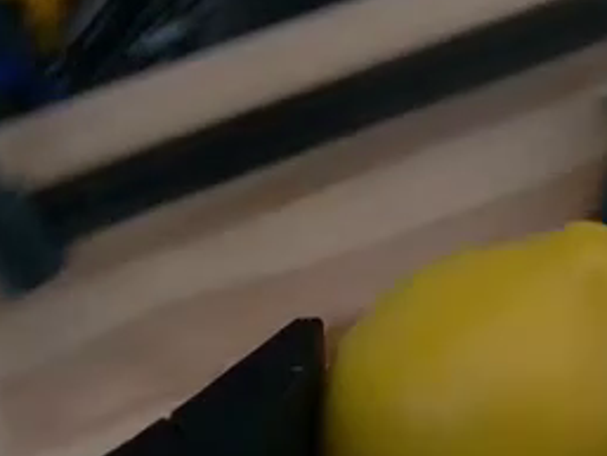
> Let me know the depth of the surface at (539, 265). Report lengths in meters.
Roughly 0.088 m.
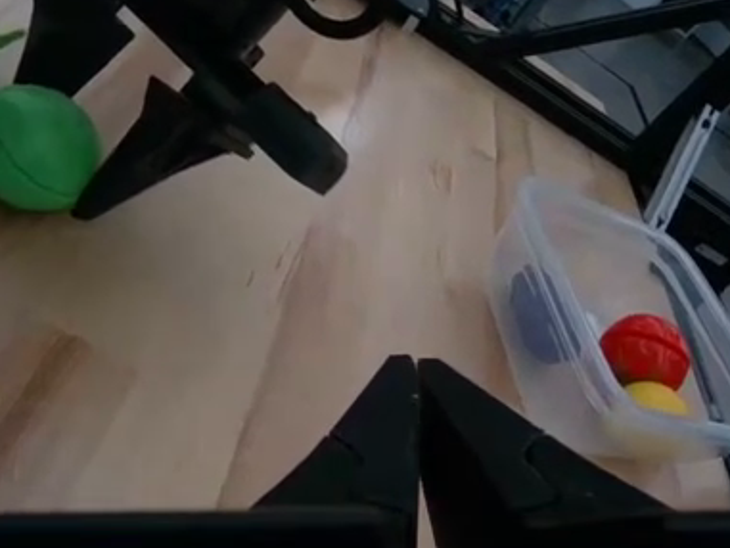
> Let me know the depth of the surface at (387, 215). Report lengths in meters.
Roughly 0.410 m.
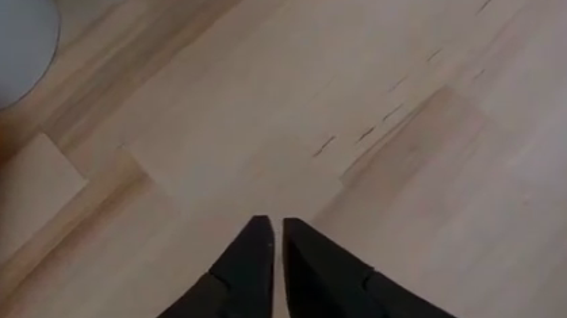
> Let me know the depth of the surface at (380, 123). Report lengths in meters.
Roughly 0.226 m.
